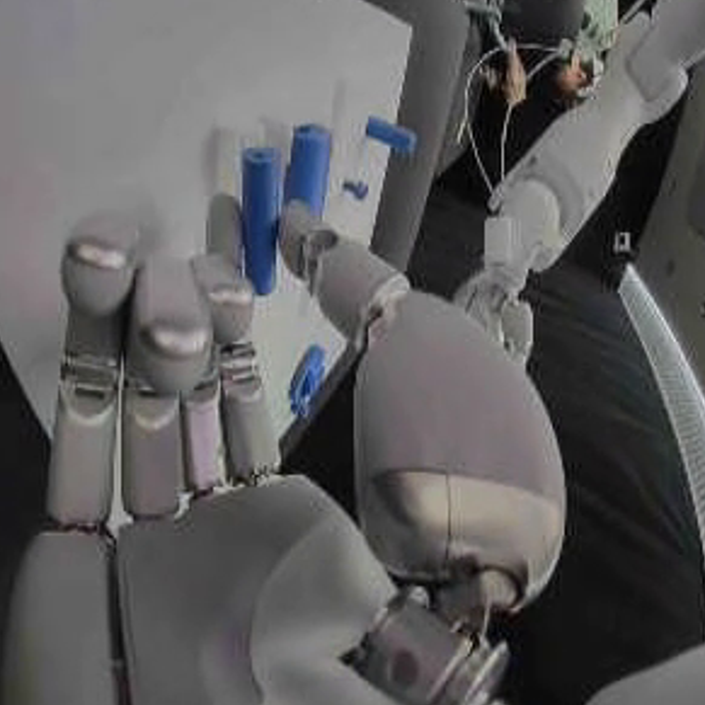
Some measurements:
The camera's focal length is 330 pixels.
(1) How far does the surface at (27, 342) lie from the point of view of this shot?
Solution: 8.2 cm
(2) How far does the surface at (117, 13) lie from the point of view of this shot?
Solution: 6.3 cm
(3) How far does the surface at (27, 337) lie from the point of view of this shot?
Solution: 8.1 cm
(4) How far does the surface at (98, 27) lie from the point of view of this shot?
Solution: 6.0 cm
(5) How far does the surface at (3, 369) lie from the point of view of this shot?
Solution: 7.7 cm
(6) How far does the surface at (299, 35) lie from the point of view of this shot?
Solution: 14.7 cm
